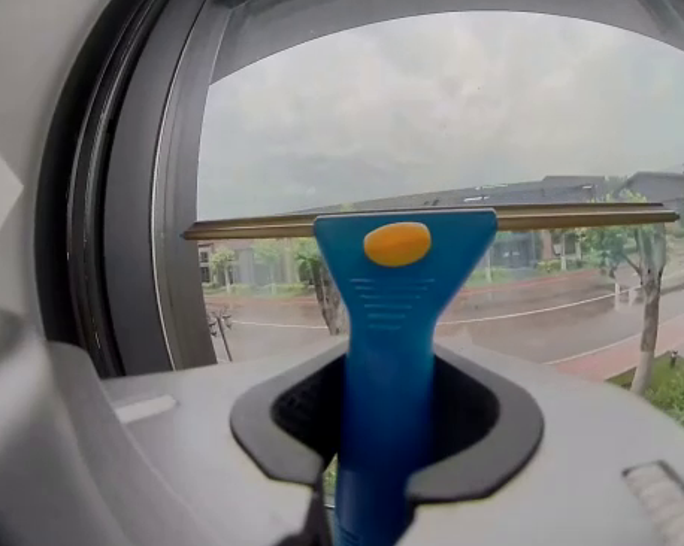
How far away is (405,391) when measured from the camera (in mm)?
78

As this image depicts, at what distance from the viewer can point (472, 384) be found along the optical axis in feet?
0.20

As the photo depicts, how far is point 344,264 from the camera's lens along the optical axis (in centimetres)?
9.9

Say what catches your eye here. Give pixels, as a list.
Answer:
- blade (550,215)

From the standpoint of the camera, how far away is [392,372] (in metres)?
0.08

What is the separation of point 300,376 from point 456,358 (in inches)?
2.11

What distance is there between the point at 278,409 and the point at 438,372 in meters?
0.06

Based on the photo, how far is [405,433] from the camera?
0.07 meters

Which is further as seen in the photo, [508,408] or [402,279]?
[402,279]

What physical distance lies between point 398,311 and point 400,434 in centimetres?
4.6

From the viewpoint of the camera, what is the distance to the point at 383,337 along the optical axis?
0.08 metres

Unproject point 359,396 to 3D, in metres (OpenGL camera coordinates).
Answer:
(0.005, -0.046, -0.083)

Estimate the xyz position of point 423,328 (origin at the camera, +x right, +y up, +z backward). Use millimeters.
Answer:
(30, -22, -82)

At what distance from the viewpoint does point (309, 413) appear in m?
0.08

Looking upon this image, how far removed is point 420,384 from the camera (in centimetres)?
7.8
